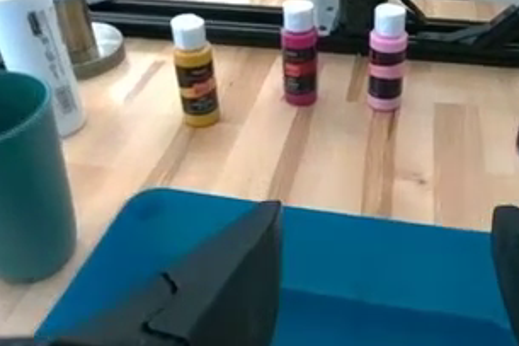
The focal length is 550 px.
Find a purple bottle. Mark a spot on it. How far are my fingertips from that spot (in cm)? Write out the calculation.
Where the fingertips would meet: at (389, 225), depth ≈ 11.0 cm
Purple bottle: at (388, 33), depth ≈ 48.9 cm
Forward = object depth − fingertip depth = 48.9 − 11.0 = 37.9 cm
Right of the fingertips ≈ 3.4 cm
Down from the fingertips ≈ -10.4 cm
Total distance = √(forward² + right² + down²) = √(37.9² + 3.4² + (-10.4)²) = 39.4 cm
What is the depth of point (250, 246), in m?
0.084
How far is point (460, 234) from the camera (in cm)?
31.4
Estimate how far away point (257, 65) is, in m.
0.602
